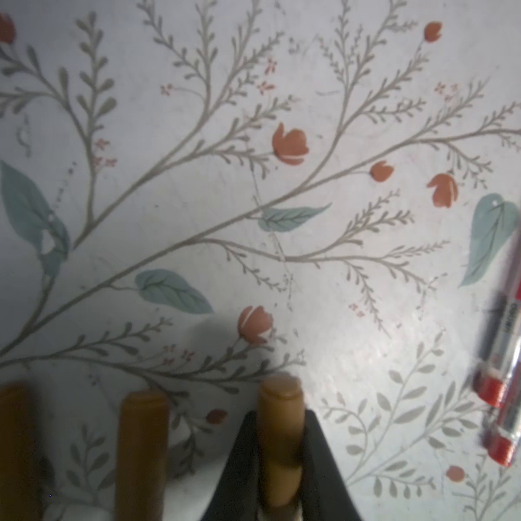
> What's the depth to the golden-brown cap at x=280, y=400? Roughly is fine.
About 7 cm
